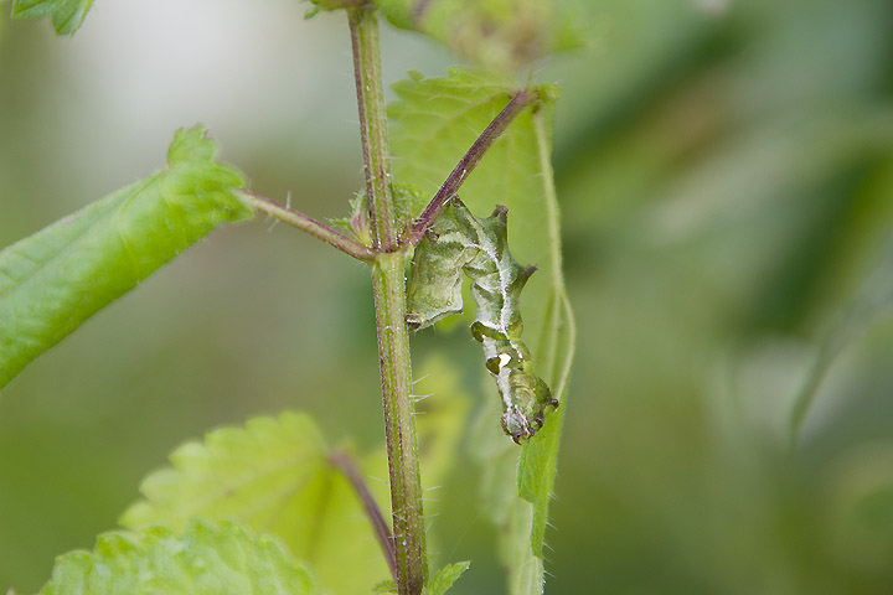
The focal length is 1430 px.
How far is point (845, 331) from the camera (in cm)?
21.9
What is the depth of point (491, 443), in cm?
18.0
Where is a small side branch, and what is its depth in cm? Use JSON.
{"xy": [470, 161], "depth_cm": 15.3}
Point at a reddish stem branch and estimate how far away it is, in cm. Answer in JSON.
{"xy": [309, 226], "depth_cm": 15.1}
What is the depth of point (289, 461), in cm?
19.2
